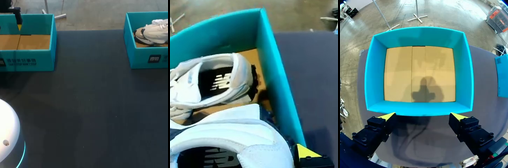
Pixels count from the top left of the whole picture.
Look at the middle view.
<question>Report the depth value at the spot at pixel [259, 30].
A: 4.2 in
B: 8.0 in</question>
<answer>B</answer>
<question>Report the depth value at the teal cardboard shoebox at [278, 81].
A: 29.0 in
B: 6.3 in
C: 13.6 in
D: 62.1 in</question>
<answer>B</answer>
<question>Report the depth value at the spot at pixel [297, 8].
A: 110.8 in
B: 513.4 in
C: 238.5 in
D: 51.5 in</question>
<answer>D</answer>
<question>Report the depth value at the spot at pixel [294, 142].
A: 9.6 in
B: 5.6 in
C: 3.3 in
D: 1.9 in</question>
<answer>B</answer>
<question>Report the depth value at the spot at pixel [279, 18].
A: 49.2 in
B: 11.4 in
C: 23.6 in
D: 102.3 in</question>
<answer>A</answer>
<question>Report the depth value at the spot at pixel [218, 76].
A: 3.3 in
B: 9.6 in
C: 4.7 in
D: 6.7 in</question>
<answer>B</answer>
